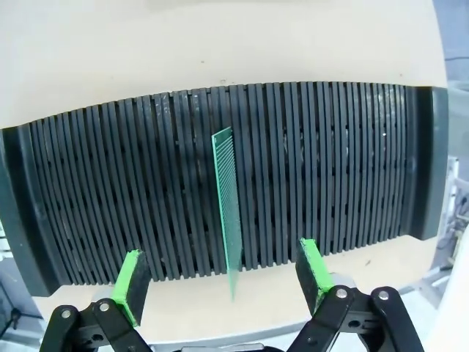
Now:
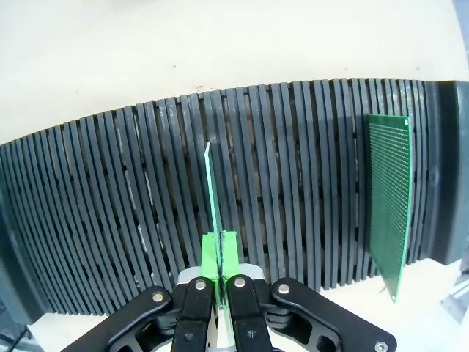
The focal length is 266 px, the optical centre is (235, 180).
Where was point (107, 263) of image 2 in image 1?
[133, 231]
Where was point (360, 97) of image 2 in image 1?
[352, 96]
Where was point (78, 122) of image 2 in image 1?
[116, 103]
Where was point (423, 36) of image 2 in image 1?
[407, 48]
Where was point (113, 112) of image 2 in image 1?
[151, 97]
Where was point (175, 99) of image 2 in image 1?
[205, 89]
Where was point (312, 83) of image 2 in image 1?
[315, 83]
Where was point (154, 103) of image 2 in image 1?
[187, 92]
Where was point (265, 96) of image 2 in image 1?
[278, 92]
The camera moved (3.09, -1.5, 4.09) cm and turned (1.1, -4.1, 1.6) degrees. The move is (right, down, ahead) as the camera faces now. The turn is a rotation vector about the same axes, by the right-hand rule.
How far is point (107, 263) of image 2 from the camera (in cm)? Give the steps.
Same point in image 1: (133, 231)
Lens distortion: too large to triangulate
Depth ~ 20.1 cm
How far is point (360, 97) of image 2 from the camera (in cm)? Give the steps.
Same point in image 1: (352, 96)
Lens distortion: too large to triangulate
Depth ~ 18.6 cm
